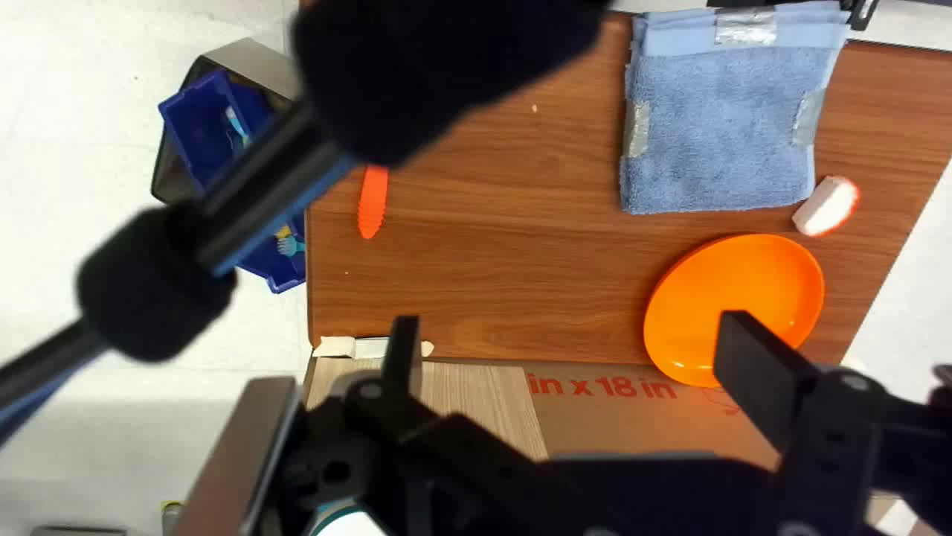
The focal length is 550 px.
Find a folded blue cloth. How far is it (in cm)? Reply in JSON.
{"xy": [717, 134], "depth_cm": 47.5}
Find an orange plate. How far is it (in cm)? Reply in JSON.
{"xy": [732, 282], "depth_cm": 55.8}
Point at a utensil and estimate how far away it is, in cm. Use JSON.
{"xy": [373, 200], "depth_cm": 48.9}
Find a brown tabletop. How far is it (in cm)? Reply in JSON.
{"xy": [536, 290], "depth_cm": 55.2}
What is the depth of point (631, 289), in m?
0.557
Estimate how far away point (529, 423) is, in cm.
53.4
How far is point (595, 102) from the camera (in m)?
0.467
